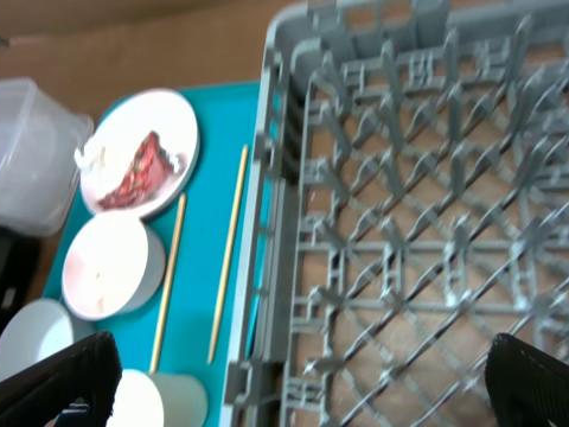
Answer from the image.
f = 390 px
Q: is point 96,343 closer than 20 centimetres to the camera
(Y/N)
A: Y.
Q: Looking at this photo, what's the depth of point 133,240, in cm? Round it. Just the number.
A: 46
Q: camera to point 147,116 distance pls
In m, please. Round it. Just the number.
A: 0.53
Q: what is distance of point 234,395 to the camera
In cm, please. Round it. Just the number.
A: 28
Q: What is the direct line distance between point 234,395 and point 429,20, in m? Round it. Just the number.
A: 0.36
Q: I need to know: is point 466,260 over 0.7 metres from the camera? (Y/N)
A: N.
